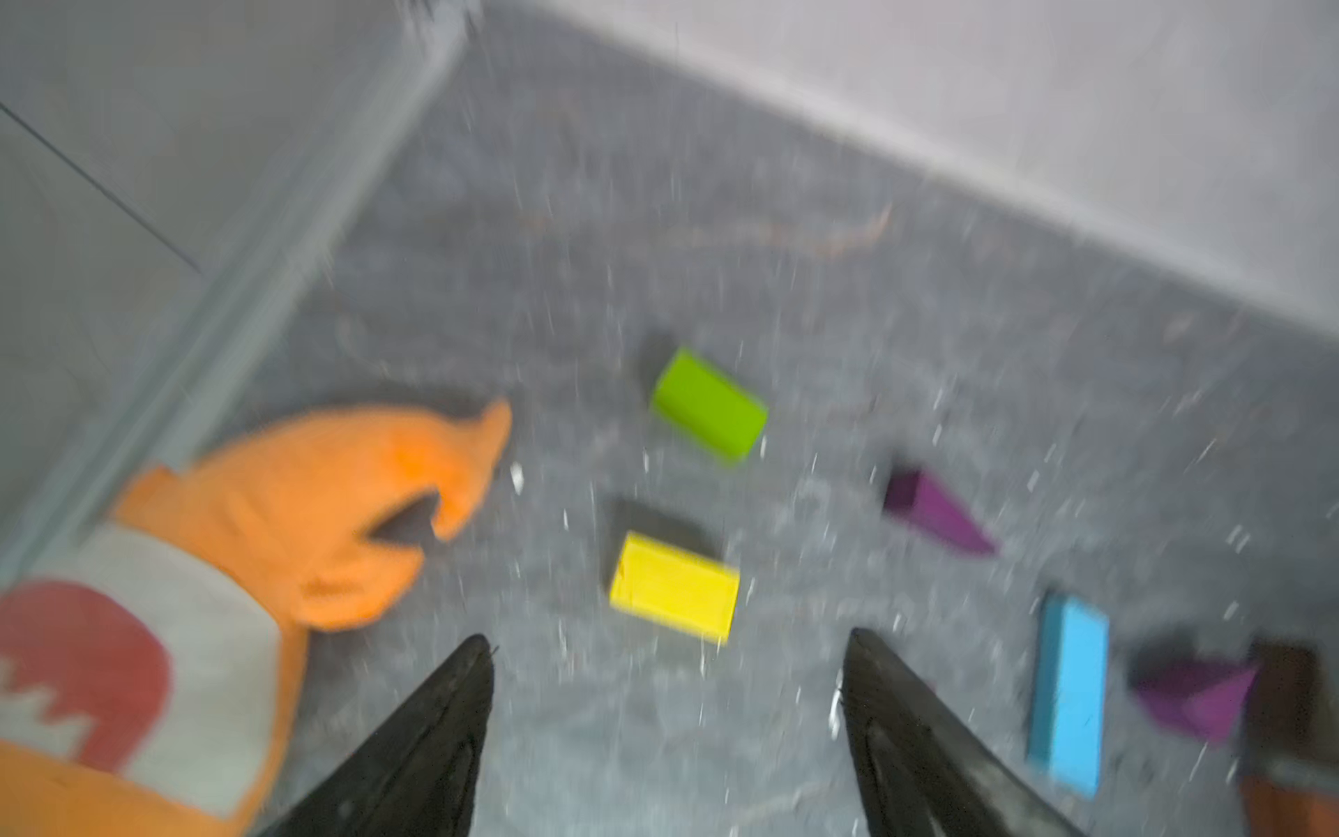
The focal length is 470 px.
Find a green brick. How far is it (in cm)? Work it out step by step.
Pixel: (699, 399)
Edge pixels: (662, 373), (756, 439)
Size in the image = √((756 − 662)² + (439 − 373)²) = 115 px
True size ≈ 6.1 cm
Distance from the camera = focal length × true size ÷ size in the image = 470 × 6.1 ÷ 115 = 24.9 cm
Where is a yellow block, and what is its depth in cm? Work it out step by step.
Pixel: (676, 588)
Edge pixels: (617, 568), (734, 607)
Size in the image = √((734 − 617)² + (607 − 568)²) = 123 px
True size ≈ 5.9 cm
Distance from the camera = focal length × true size ÷ size in the image = 470 × 5.9 ÷ 123 = 22.5 cm
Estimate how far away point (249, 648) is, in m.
0.159
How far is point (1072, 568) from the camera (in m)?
0.294
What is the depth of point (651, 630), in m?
0.240
